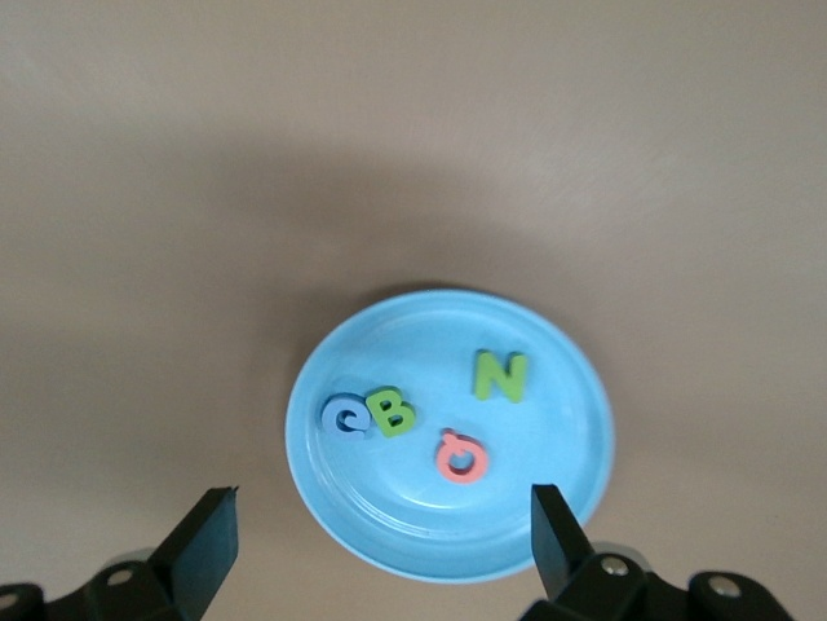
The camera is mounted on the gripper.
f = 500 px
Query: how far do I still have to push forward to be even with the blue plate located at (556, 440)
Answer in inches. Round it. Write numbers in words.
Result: six inches
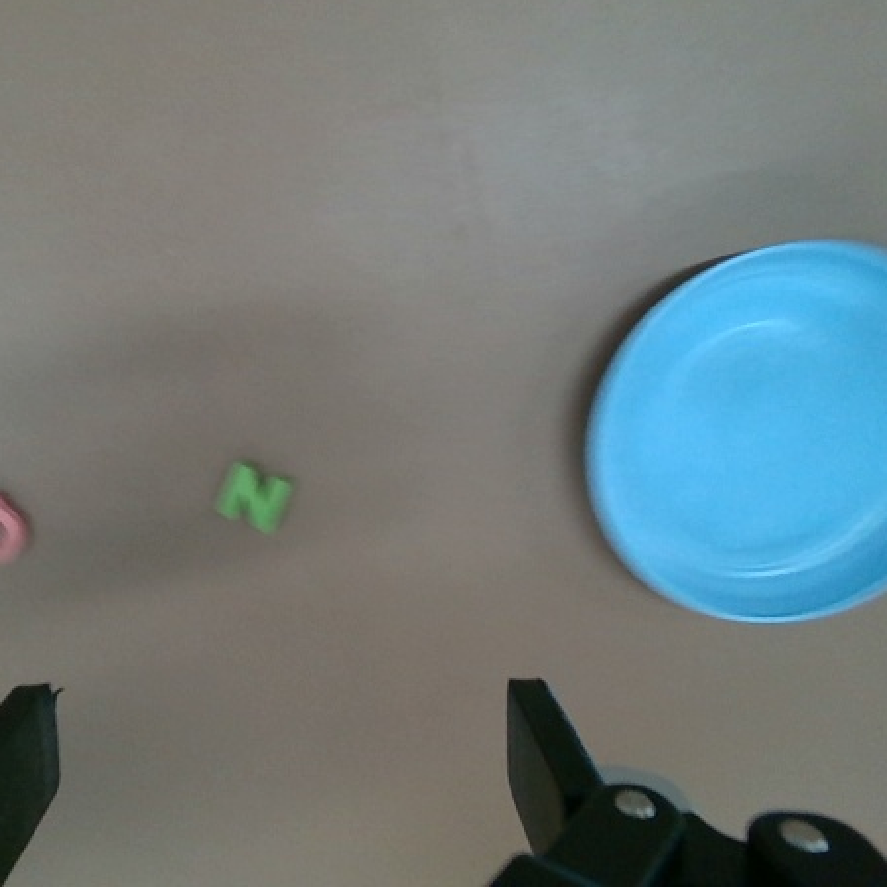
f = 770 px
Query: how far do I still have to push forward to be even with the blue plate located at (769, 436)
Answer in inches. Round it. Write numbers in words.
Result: nine inches
